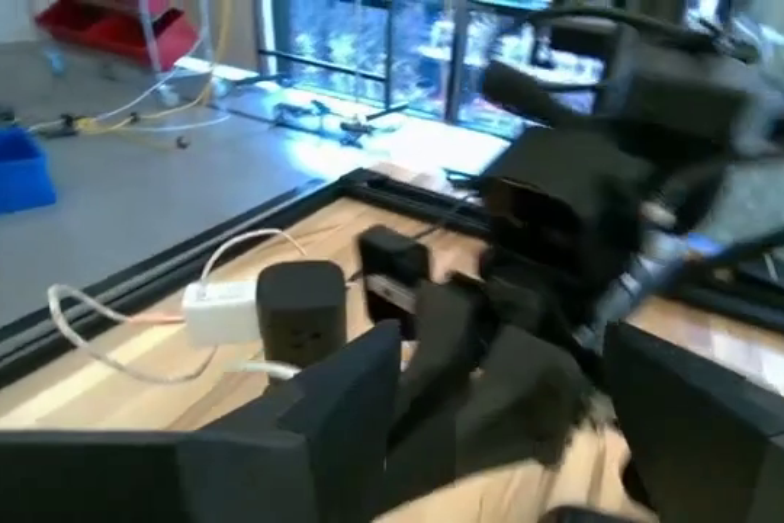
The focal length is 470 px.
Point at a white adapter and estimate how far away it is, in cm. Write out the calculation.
Location: (218, 304)
Edge pixels: (218, 283), (223, 343)
Apparent size = √((223 - 218)² + (343 - 283)²) = 60 px
True size ≈ 4.2 cm
Distance from the camera = focal length · true size / apparent size = 470 · 4.2 / 60 = 32.9 cm
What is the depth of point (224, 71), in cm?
374.1
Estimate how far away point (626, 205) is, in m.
0.188
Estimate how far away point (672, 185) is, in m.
0.210
